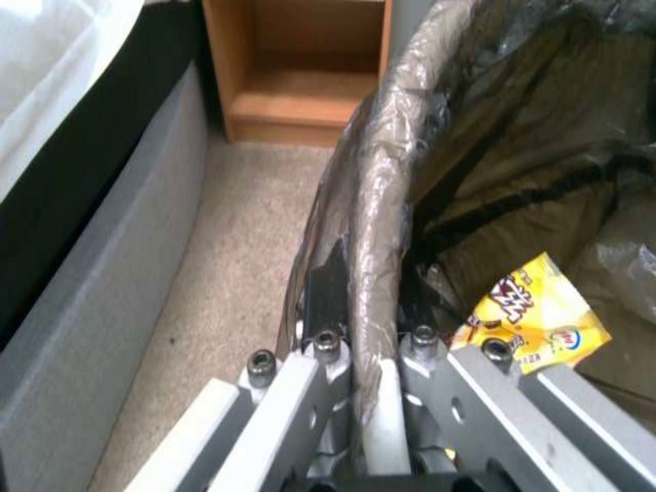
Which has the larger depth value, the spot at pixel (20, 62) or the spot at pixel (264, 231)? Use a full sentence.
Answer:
As for the spot at pixel (20, 62) and the spot at pixel (264, 231), the farther away is the spot at pixel (264, 231).
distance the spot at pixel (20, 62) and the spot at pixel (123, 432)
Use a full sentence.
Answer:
The actual distance between the spot at pixel (20, 62) and the spot at pixel (123, 432) is close to 40.3 cm.
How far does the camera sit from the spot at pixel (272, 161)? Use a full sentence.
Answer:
The camera's distance to the spot at pixel (272, 161) comes out to 86.2 cm.
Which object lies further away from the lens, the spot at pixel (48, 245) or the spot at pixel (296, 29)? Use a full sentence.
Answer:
Of the two, the spot at pixel (48, 245) and the spot at pixel (296, 29), the farther is the spot at pixel (296, 29).
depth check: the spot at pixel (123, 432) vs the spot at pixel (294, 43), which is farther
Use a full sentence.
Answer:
Between the spot at pixel (294, 43) and the spot at pixel (123, 432), the one that lies farther from the camera is the spot at pixel (294, 43).
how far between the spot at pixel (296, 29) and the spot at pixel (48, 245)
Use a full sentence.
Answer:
The vector from the spot at pixel (296, 29) to the spot at pixel (48, 245) has a length of 82.2 cm.
